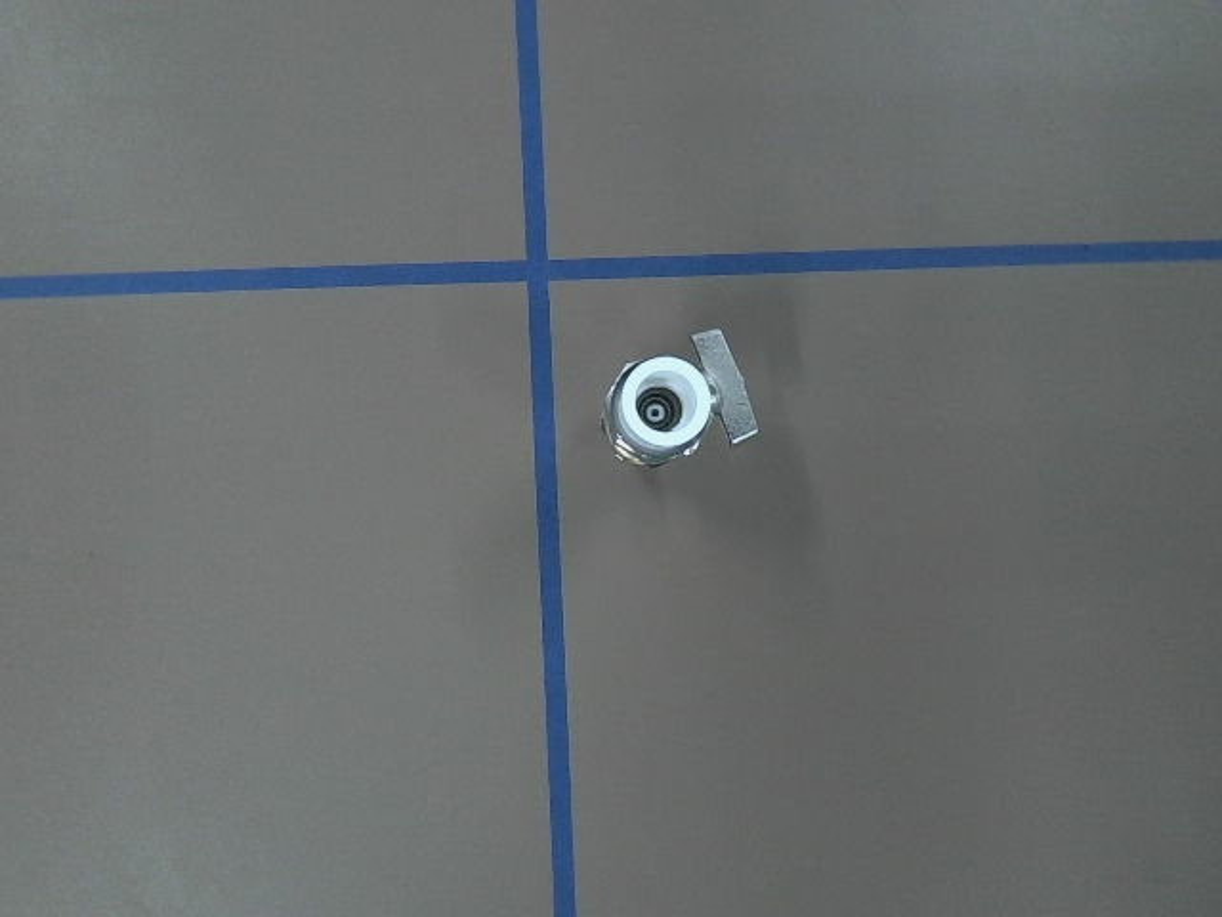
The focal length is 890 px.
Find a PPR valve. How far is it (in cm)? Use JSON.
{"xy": [663, 400], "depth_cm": 33.9}
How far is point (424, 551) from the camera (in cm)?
41.2
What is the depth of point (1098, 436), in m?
0.43
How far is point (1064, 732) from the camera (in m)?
0.43
